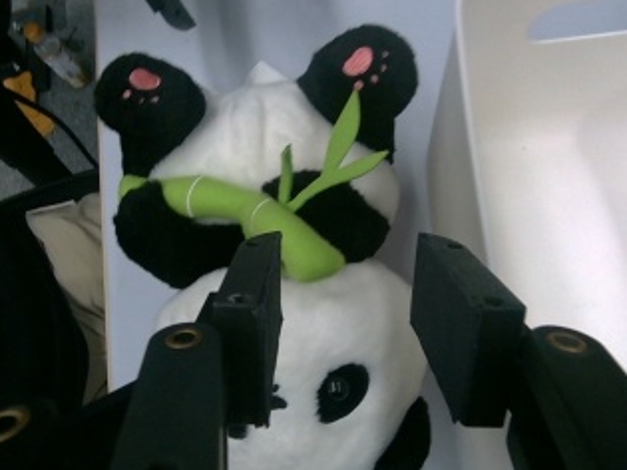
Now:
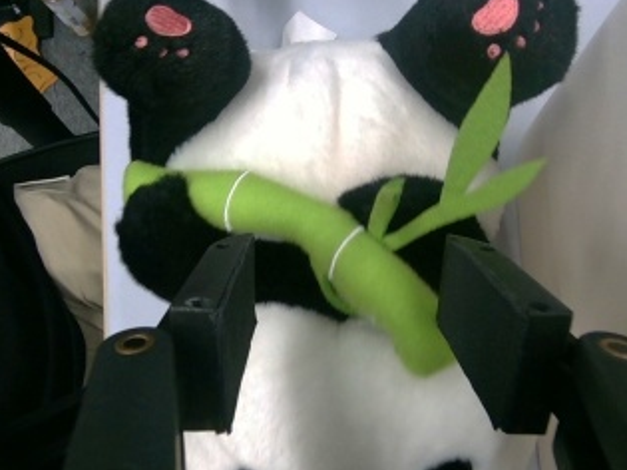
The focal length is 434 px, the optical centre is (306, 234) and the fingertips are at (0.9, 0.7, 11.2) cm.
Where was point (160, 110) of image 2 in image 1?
[141, 139]
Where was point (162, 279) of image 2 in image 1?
[146, 250]
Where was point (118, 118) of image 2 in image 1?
[113, 147]
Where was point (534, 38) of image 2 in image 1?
[383, 76]
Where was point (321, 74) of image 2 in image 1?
[252, 108]
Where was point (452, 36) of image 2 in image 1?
[332, 78]
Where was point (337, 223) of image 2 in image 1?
[257, 199]
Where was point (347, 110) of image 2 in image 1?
[269, 130]
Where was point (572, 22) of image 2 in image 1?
[410, 64]
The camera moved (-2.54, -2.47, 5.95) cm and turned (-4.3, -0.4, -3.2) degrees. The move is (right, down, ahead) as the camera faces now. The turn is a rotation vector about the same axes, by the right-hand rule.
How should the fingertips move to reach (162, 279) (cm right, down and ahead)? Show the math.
Same point in image 1: (146, 250)
Lens distortion: small
With the camera's turn undone = (146, 250) rotated by (4.3, 0.4, 3.2) degrees = (150, 209)
Shift in y = 209 − 279 = -70 px
Pixels from centre = 209 − 234 = -25 px
Depth = (focal length × move down − pixels from centre × move ahead) ÷ shift = (434 × (-2.47) − (-25) × 5.95) ÷ (-70) = (-1071.98 − (-148.75)) ÷ (-70) = -923.23 ÷ (-70) = 13.2 cm
Right of the camera = (x − centre x) × depth ÷ focal length = (162 − 306) × 13.2 ÷ 434 = -4.4 cm
Down from the camera = (y − centre y) × depth ÷ focal length = (279 − 234) × 13.2 ÷ 434 = 1.4 cm
From the fingertips = (right, down, depth) − fingertips = (-4.4, 1.4, 13.2) − (0.9, 0.7, 11.2) = (-5.3, 0.7, 2.0) cm
Would closing now pinch that exact spot? no
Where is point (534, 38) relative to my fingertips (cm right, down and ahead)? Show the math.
Same point in image 1: (383, 76)
Lens distortion: small
With the camera's turn undone = (383, 76) rotated by (4.3, 0.4, 3.2) degrees = (398, 43)
Shift in x = 398 − 534 = -136 px
Pixels from centre = 398 − 306 = 92 px
Depth = (focal length × move right − pixels from centre × move ahead) ÷ shift = (434 × (-2.54) − 92 × 5.95) ÷ (-136) = (-1102.36 − 547.4) ÷ (-136) = -1649.76 ÷ (-136) = 12.1 cm
Right of the camera = (x − centre x) × depth ÷ focal length = (534 − 306) × 12.1 ÷ 434 = 6.4 cm
Down from the camera = (y − centre y) × depth ÷ focal length = (38 − 234) × 12.1 ÷ 434 = -5.5 cm
From the fingertips = (right, down, depth) − fingertips = (6.4, -5.5, 12.1) − (0.9, 0.7, 11.2) = (5.5, -6.2, 0.9) cm
Would closing now pinch that exact spot? no
